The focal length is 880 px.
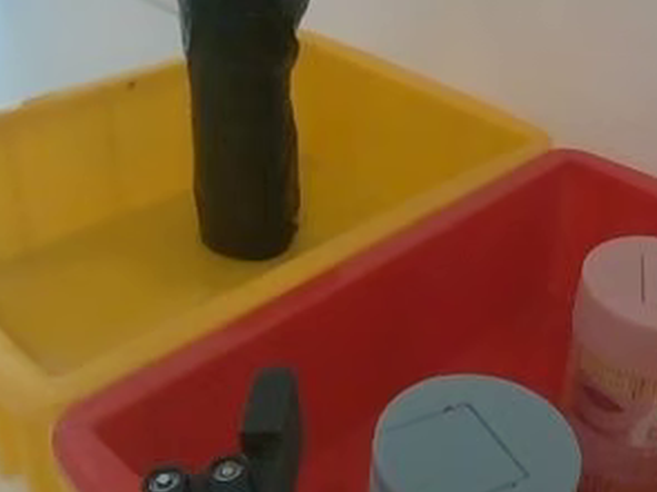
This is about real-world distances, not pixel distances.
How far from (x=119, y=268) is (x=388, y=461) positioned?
0.239 metres

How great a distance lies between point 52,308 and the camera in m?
0.391

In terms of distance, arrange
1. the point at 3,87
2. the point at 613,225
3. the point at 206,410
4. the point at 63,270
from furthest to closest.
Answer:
the point at 3,87
the point at 63,270
the point at 613,225
the point at 206,410

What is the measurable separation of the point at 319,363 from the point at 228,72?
0.444 feet

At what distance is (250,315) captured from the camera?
27.2 cm

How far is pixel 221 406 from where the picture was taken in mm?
266

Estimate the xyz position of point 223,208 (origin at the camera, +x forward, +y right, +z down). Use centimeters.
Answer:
(40.3, -4.6, -1.8)

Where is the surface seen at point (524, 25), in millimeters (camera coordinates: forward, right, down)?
(452, 104, -118)

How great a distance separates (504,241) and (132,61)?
1.179 ft

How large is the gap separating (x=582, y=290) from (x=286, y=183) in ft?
0.562

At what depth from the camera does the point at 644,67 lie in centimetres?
40.6

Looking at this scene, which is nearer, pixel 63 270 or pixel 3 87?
pixel 63 270

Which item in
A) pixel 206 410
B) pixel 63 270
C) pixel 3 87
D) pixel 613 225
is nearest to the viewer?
pixel 206 410

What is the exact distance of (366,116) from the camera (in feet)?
1.488

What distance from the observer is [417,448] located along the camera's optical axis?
0.205 metres

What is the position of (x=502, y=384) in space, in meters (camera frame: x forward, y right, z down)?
(0.220, 0.044, 0.035)

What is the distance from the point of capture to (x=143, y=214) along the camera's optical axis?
44.5 centimetres

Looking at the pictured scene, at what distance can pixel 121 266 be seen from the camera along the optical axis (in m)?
0.414

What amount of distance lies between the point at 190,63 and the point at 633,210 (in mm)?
193

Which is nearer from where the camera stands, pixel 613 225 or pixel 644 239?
pixel 644 239

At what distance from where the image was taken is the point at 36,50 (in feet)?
2.075

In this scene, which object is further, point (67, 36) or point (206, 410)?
point (67, 36)

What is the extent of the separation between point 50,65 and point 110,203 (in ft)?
0.723
